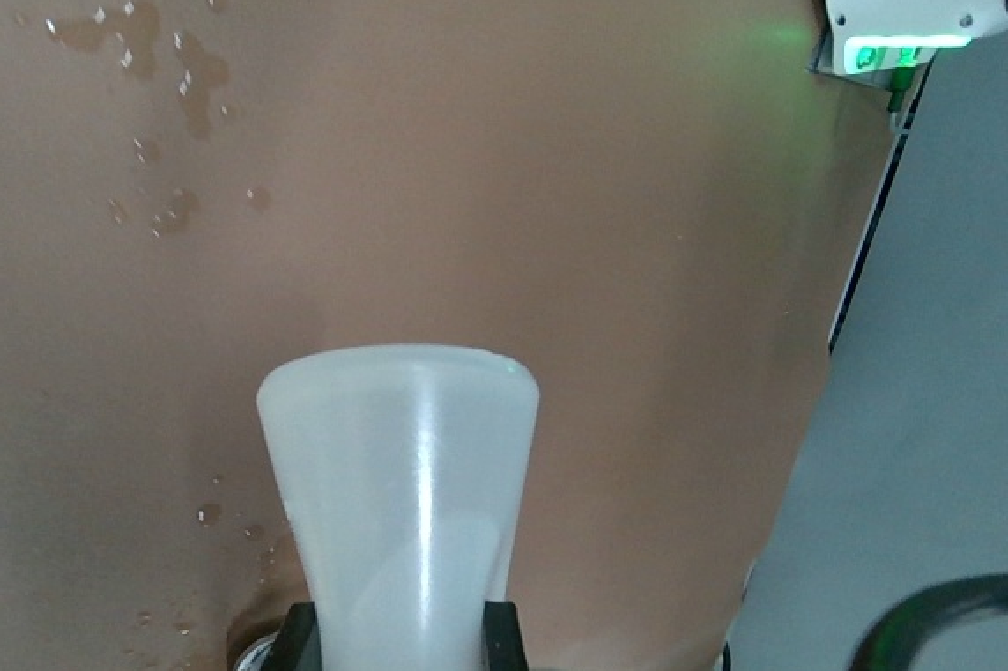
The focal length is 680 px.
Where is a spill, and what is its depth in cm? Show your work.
Pixel: (207, 71)
Edges: (178, 86), (225, 81)
Size in pixels = √((225 − 178)² + (86 − 81)²) = 47 px
Real size ≈ 1.9 cm
Depth = focal length × real size / size in pixels = 680 × 1.9 / 47 = 27.5 cm
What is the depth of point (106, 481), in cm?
31.7
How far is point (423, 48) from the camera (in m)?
0.329
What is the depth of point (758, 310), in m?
0.618
